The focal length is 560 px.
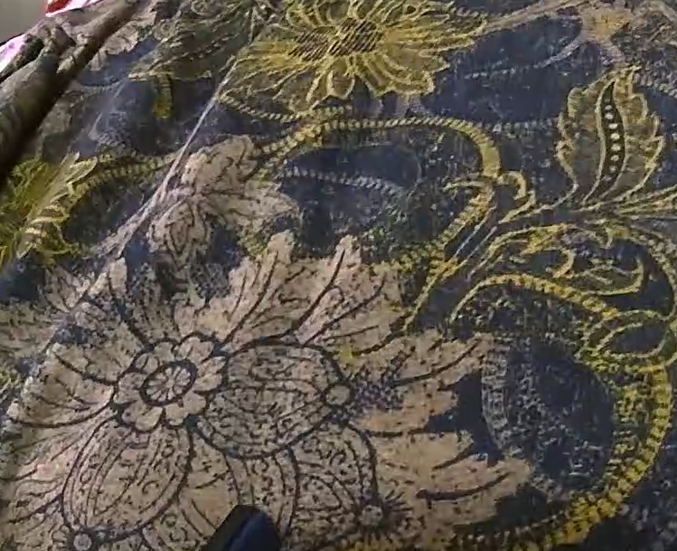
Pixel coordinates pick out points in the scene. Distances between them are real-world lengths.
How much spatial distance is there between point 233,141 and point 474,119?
0.264 ft

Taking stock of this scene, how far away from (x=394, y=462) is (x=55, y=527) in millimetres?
89

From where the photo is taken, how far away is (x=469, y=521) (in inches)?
3.94

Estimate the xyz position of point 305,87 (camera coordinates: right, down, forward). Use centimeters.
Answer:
(-1.5, -6.9, 19.9)

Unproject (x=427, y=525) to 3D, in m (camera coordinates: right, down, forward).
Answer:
(0.016, 0.049, 0.101)

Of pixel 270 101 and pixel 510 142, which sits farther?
pixel 270 101

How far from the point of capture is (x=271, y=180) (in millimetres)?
176

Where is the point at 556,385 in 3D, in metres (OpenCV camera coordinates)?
(0.048, 0.024, 0.115)

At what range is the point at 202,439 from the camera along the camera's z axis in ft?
0.42

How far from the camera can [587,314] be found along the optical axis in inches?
4.90

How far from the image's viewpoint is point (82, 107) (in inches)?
9.84

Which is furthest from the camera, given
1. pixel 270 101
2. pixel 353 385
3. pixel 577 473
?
pixel 270 101

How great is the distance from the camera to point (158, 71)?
0.23 metres

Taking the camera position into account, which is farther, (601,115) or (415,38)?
(415,38)

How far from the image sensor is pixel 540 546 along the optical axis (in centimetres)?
9.3

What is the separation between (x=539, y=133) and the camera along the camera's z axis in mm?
165

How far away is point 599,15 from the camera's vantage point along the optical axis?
185 millimetres

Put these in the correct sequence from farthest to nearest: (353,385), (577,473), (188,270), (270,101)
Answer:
(270,101) > (188,270) > (353,385) > (577,473)

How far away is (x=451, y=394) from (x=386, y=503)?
29 millimetres

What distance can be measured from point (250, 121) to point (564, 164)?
0.11 metres

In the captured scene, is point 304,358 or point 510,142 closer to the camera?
point 304,358

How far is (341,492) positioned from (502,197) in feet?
0.30

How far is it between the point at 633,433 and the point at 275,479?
79 mm
